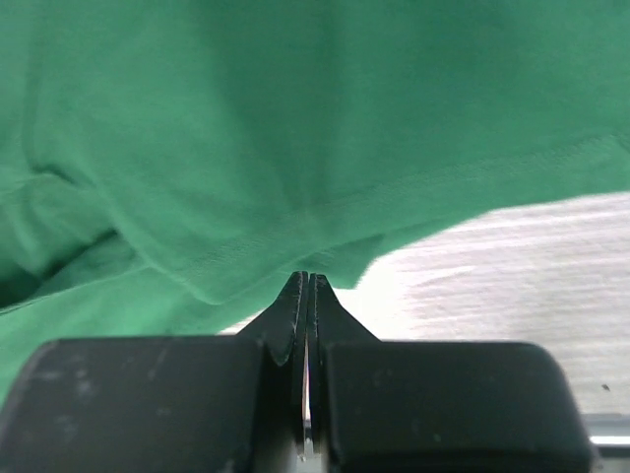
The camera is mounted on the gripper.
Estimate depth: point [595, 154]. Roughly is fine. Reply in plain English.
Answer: 13cm, roughly.
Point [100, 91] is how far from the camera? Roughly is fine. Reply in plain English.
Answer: That's 13cm.
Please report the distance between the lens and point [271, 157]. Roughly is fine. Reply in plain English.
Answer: Point [271, 157] sits about 15cm away.
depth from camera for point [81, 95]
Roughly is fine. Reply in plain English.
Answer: Somewhere near 14cm.
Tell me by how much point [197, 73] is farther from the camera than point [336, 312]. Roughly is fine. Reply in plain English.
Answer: I'd say 3cm.
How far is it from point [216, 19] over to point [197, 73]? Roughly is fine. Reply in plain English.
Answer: roughly 2cm
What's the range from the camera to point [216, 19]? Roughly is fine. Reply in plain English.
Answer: I'd say 12cm.
